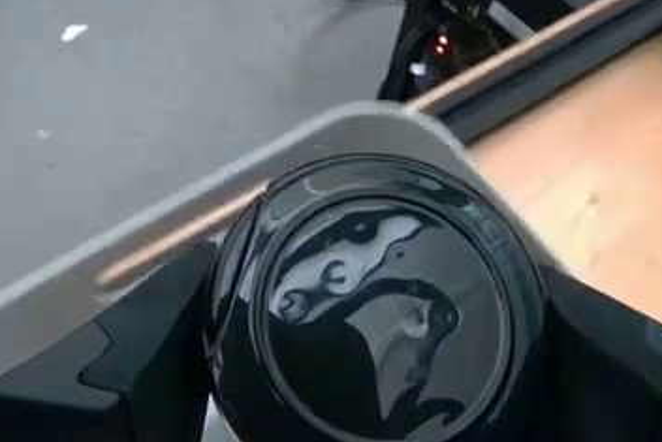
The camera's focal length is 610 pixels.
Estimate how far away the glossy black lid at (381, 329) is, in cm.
7.9
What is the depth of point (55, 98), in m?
1.242
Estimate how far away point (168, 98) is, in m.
1.248
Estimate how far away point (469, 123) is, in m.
0.238
